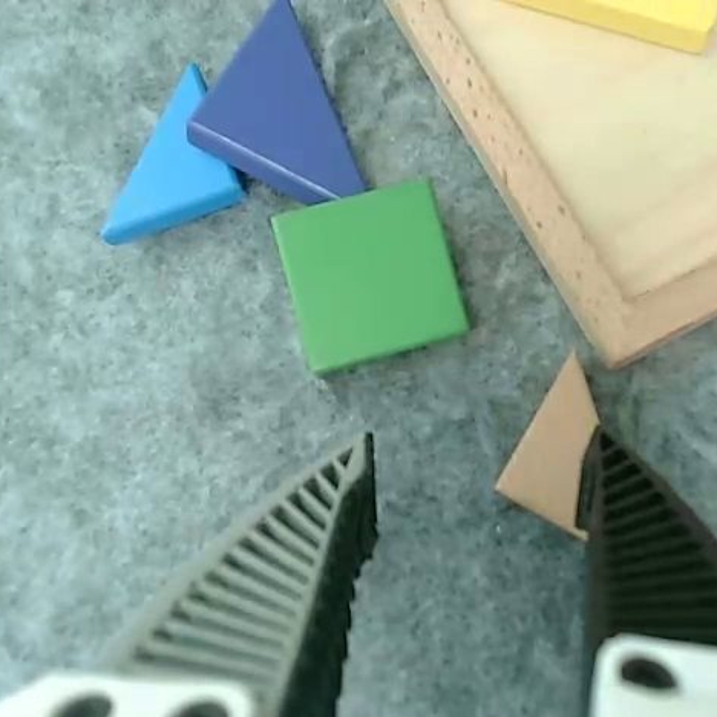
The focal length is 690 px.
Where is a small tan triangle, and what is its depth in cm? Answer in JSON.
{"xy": [540, 475], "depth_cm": 12.8}
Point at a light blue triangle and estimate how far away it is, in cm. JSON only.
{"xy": [180, 184], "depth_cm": 14.7}
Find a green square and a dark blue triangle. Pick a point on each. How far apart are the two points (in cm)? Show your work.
Green square: at (366, 259), depth ≈ 13.1 cm
Dark blue triangle: at (268, 121), depth ≈ 14.5 cm
Gap across the image ≈ 3.7 cm
Depth gap = 14.5 − 13.1 = 1.4 cm
Straight-line distance = √(gap across the image² + depth gap²) = √(3.7² + 1.4²) = 4.0 cm
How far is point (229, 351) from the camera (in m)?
0.146
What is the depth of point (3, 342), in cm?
14.7
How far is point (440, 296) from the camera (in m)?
0.131
